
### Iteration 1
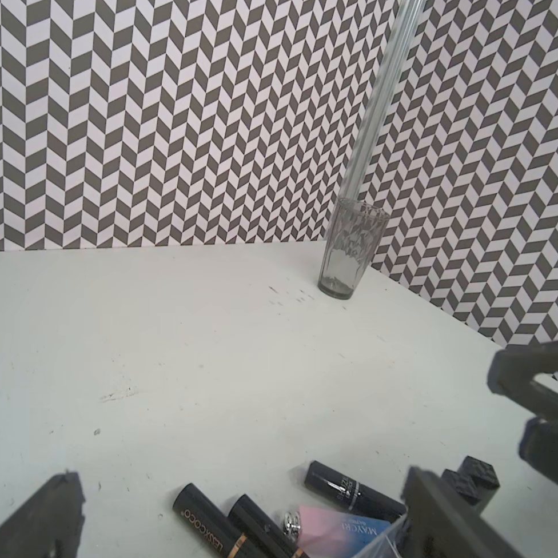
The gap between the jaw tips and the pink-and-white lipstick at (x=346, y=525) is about 9.0 in.

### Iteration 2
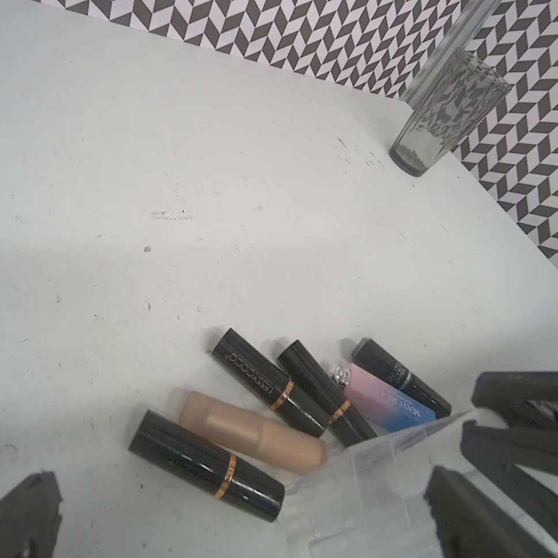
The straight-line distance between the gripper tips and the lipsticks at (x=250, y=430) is 5.0 in.
